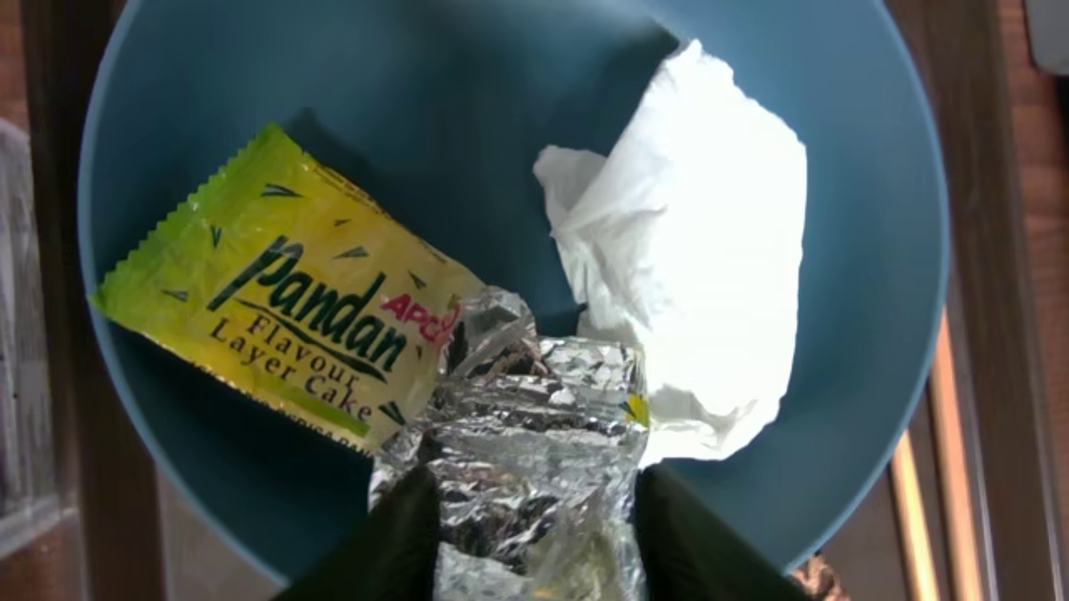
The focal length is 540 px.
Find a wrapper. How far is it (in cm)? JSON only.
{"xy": [279, 282], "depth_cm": 12.3}
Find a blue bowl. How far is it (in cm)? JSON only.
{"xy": [425, 90], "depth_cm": 16.2}
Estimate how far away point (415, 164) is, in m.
0.160
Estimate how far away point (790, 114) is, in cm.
16.2
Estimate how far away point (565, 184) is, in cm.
15.6
